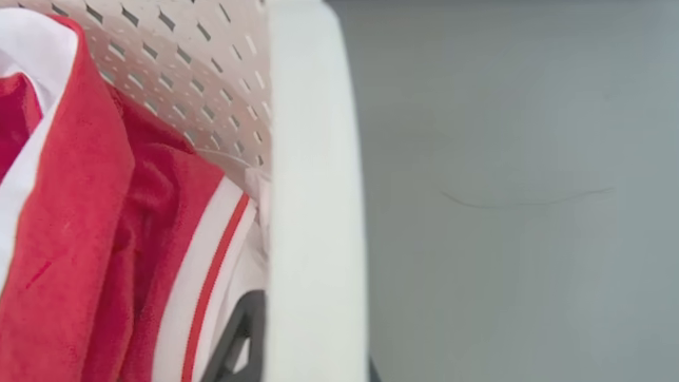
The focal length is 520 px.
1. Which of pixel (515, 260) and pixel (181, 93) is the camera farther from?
pixel (515, 260)
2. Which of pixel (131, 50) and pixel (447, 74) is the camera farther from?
pixel (447, 74)
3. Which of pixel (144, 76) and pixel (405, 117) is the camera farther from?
pixel (405, 117)
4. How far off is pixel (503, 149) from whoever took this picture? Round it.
10 inches
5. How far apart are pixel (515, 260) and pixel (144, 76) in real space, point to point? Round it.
7 inches
